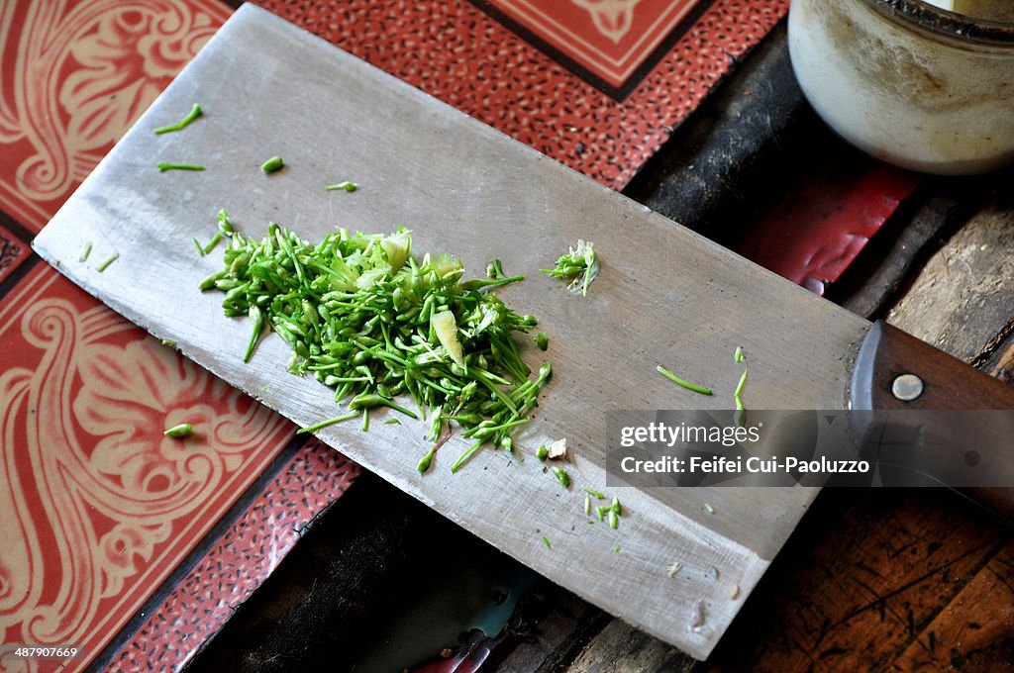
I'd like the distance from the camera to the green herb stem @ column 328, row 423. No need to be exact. 37 cm
